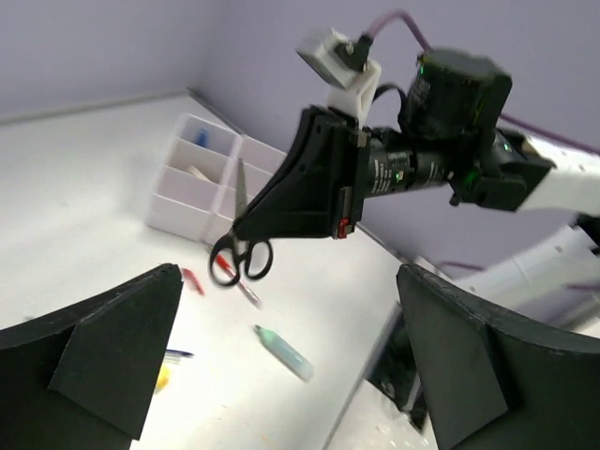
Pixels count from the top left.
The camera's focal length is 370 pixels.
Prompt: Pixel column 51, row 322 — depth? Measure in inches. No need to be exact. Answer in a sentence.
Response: Along the camera's viewing axis, pixel column 51, row 322 is 3 inches out.

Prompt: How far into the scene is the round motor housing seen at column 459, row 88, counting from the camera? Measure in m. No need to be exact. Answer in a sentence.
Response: The distance from the camera to the round motor housing seen at column 459, row 88 is 0.28 metres.

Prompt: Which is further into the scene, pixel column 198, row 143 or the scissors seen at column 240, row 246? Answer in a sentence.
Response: Looking at pixel column 198, row 143 and the scissors seen at column 240, row 246, the one further back is pixel column 198, row 143.

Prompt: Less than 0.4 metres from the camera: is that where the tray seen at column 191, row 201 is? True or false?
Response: False

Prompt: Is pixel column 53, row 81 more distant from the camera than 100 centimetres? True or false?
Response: False

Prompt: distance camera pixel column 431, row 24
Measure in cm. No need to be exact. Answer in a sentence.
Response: From where the picture was taken, pixel column 431, row 24 is about 66 centimetres away.

